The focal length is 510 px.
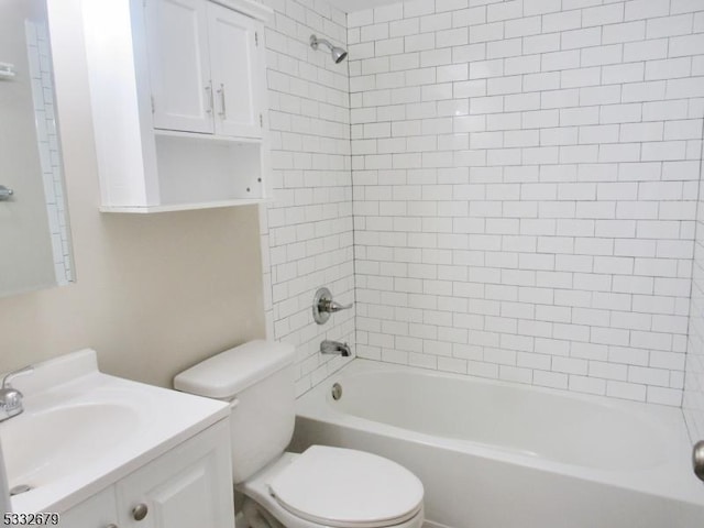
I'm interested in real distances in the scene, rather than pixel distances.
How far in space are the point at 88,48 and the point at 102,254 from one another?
0.61 m

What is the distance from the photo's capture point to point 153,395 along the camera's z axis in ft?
4.64

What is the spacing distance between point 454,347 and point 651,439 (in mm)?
1006

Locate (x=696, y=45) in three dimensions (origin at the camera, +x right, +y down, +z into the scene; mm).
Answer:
(1462, -926, 2164)

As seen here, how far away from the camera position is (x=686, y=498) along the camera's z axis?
1755 mm

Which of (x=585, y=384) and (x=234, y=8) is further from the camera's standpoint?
(x=585, y=384)

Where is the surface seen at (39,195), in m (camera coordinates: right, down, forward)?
(-0.85, -0.19, 1.38)

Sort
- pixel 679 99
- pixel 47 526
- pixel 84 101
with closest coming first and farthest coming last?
pixel 47 526 → pixel 84 101 → pixel 679 99

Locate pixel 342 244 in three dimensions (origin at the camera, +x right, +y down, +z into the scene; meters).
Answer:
(-0.05, -0.11, 2.92)

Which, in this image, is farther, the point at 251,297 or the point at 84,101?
the point at 251,297

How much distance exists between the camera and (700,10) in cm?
214

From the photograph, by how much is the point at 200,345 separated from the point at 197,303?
0.17 metres

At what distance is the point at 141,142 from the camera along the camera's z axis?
145cm

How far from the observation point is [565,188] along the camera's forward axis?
2.46 m

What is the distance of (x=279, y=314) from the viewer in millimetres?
2416

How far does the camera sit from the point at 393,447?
2207 millimetres

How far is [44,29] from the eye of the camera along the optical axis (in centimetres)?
136

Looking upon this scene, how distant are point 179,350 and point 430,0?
211 cm

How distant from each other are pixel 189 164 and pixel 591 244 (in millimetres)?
1858

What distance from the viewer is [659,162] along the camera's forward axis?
89.7 inches

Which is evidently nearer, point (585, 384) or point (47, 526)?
point (47, 526)

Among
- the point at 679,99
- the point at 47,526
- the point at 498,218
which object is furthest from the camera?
the point at 498,218

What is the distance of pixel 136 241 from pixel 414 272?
63.3 inches
